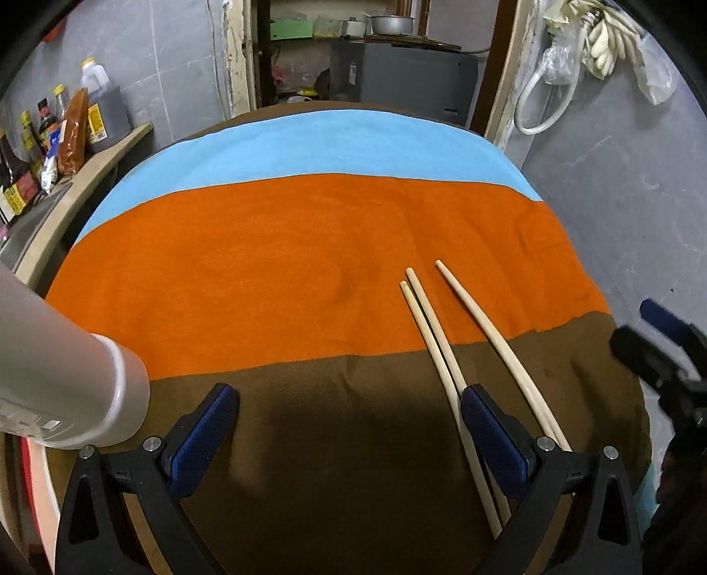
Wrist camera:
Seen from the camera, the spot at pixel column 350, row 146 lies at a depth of 22.9 centimeters.
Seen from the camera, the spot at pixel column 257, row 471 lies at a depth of 9.5 centimeters.
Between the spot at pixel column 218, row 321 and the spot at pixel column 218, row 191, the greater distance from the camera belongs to the spot at pixel column 218, row 191.
